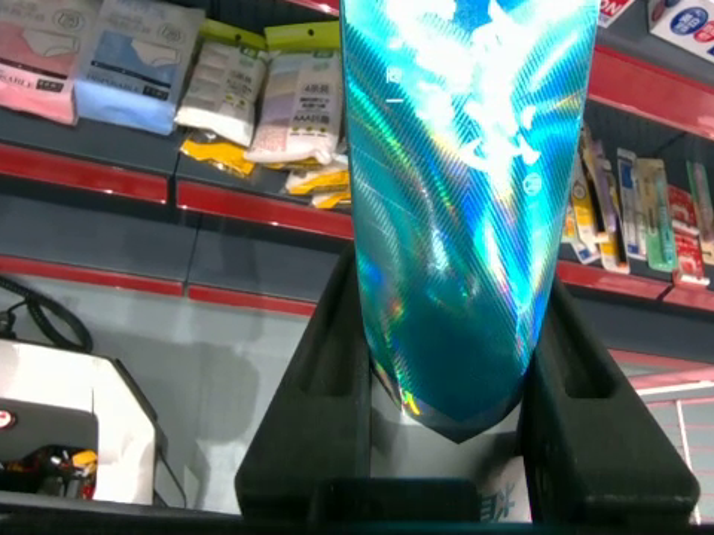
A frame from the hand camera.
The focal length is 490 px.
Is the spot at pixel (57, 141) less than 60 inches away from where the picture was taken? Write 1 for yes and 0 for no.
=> 1
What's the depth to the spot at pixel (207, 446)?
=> Around 43.0 inches
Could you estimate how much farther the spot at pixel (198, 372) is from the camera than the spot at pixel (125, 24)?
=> Around 17.3 inches
